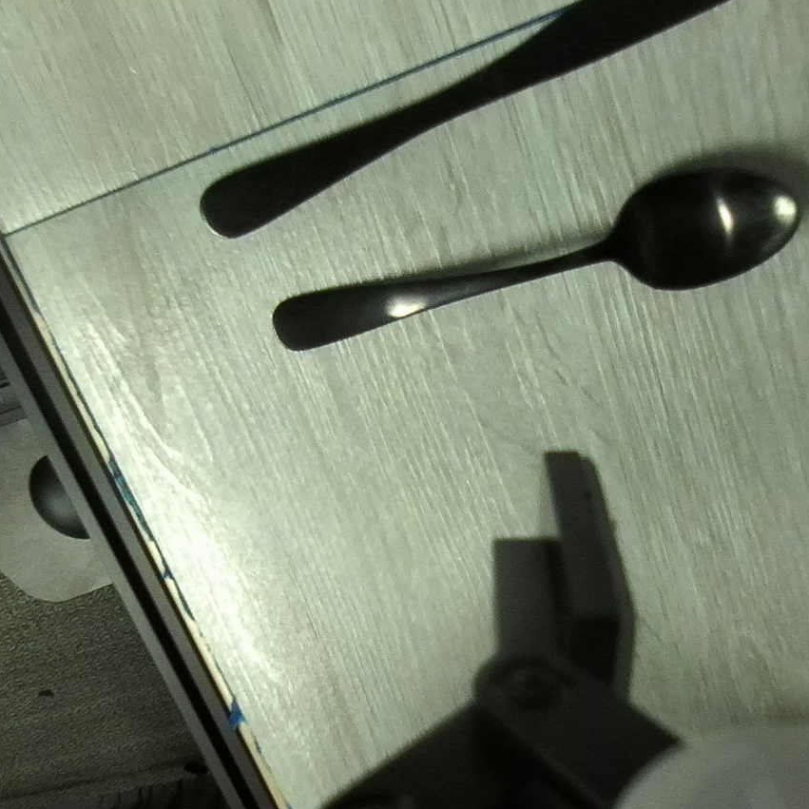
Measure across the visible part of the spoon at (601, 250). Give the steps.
Physical span ≈ 19.8 cm
Edges: (275, 328), (797, 204)
Span in pixels = √((797 - 275)² + (328 - 204)²) = 537 px
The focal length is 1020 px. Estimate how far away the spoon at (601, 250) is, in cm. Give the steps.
Depth = focal length × physical span / span in pixels = 1020 × 19.8 / 537 = 37.6 cm
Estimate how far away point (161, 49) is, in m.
0.36
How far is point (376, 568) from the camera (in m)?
0.43
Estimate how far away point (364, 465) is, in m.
0.41
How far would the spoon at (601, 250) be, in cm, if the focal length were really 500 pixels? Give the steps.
Depth = focal length × physical span / span in pixels = 500 × 19.8 / 537 = 18.4 cm
